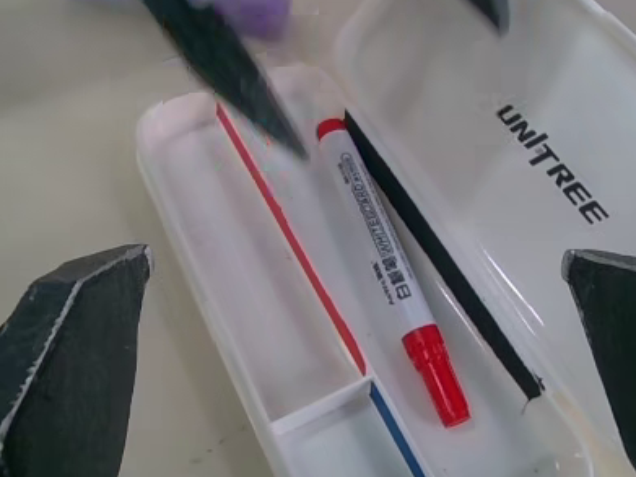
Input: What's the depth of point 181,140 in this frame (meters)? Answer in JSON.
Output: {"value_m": 0.263}
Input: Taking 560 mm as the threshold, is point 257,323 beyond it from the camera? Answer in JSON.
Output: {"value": false}
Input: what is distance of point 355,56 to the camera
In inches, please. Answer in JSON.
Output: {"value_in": 10.7}
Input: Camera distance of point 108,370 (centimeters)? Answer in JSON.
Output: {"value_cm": 8.3}
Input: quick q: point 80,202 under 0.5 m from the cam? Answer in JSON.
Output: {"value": true}
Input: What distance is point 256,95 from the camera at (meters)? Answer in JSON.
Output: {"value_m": 0.191}
